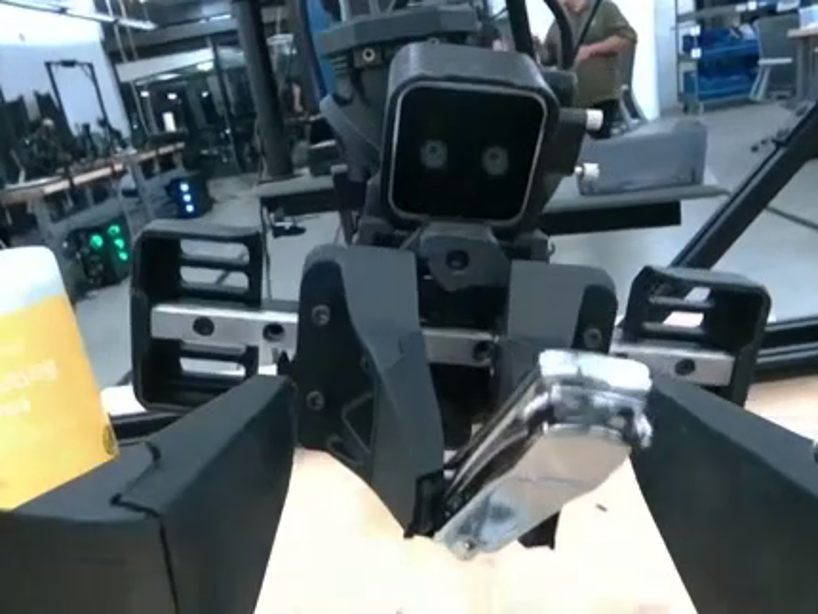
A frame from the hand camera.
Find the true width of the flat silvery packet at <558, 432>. 17 mm.
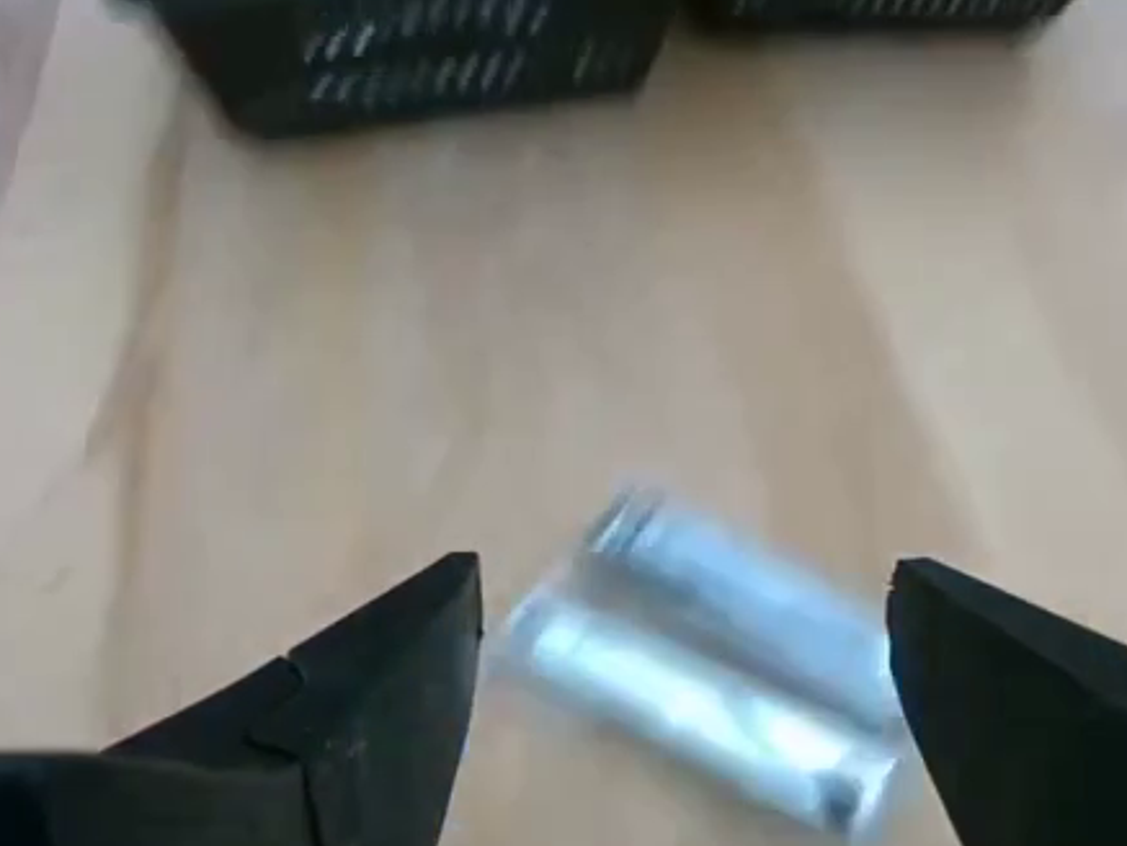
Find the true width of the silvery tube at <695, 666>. 49 mm.
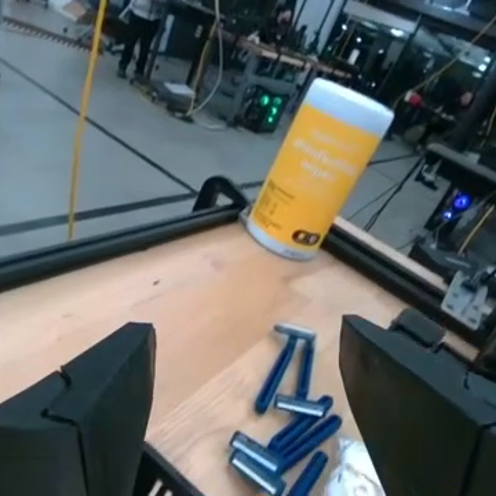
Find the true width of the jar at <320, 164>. 101 mm.
